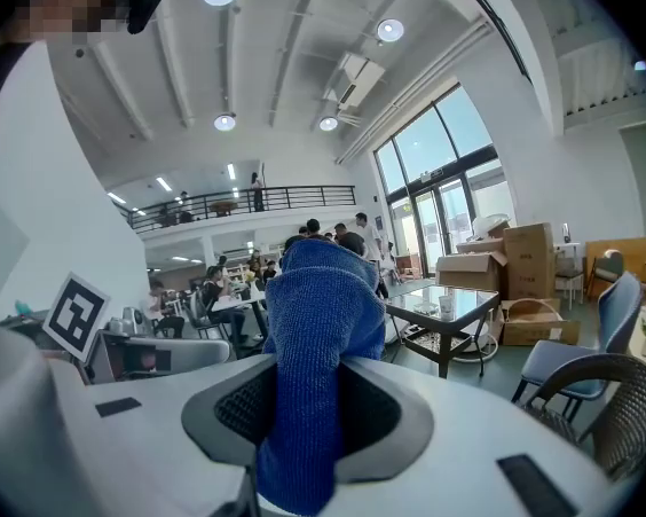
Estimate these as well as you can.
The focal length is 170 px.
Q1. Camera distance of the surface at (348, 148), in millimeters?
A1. approximately 5473 mm

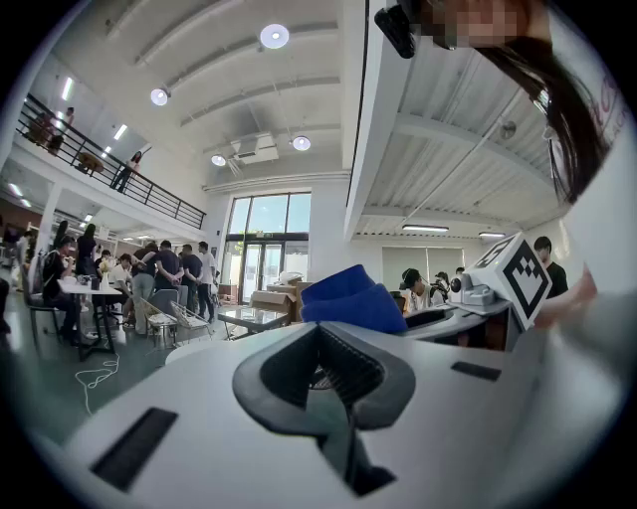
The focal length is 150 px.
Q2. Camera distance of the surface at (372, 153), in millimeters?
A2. approximately 1310 mm

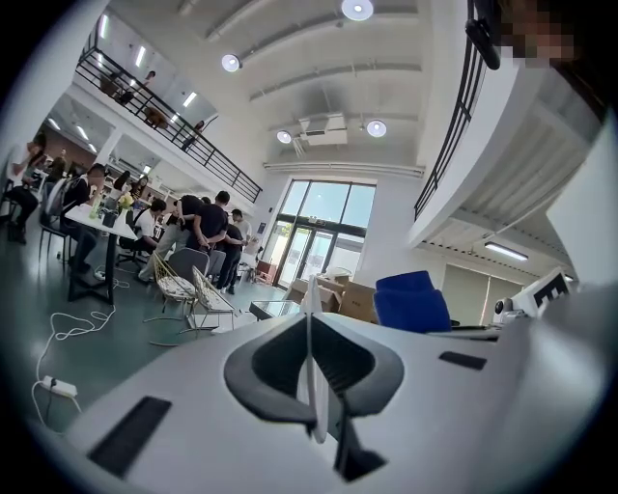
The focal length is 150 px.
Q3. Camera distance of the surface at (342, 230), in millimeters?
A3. approximately 4642 mm

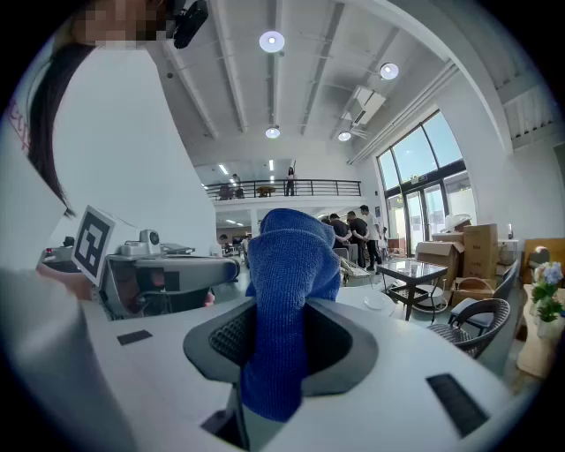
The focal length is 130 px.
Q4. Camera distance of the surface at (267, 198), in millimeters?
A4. approximately 5375 mm

